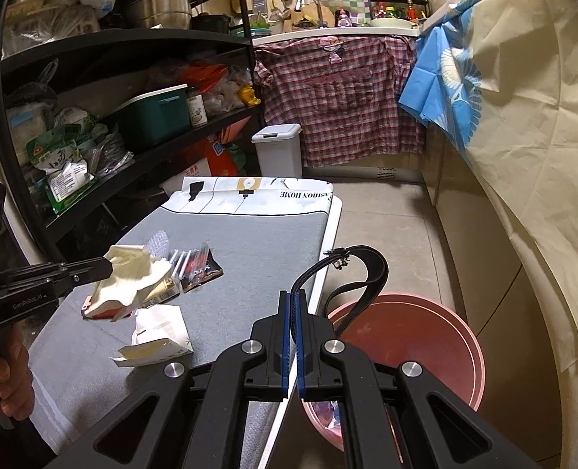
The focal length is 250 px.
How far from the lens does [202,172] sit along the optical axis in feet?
2.849

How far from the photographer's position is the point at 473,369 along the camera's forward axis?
8.96 inches

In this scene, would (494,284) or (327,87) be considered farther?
(327,87)

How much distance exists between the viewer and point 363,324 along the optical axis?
1.185ft

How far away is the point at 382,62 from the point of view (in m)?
0.864

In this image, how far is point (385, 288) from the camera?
70.0cm

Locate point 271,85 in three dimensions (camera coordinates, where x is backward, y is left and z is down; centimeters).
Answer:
(-106.2, 8.9, -73.5)

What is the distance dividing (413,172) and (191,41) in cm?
119.4

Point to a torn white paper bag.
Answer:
(159,333)

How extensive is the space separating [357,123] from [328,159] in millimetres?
245

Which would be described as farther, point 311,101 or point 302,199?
point 311,101

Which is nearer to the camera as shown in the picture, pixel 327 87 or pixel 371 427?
pixel 371 427

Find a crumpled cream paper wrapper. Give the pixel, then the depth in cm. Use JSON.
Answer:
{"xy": [132, 274], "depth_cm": 19.3}

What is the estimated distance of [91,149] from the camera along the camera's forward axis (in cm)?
44.1

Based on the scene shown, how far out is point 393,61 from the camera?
824 millimetres

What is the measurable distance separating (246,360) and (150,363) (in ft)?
0.873

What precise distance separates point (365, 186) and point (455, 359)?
1.076m

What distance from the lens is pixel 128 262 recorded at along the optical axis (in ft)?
0.630

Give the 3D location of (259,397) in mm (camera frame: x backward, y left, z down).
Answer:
(-65, 9, 51)

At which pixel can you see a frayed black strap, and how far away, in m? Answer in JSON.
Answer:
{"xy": [376, 270], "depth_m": 0.128}

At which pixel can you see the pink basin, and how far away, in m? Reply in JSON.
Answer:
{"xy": [445, 329], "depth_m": 0.301}
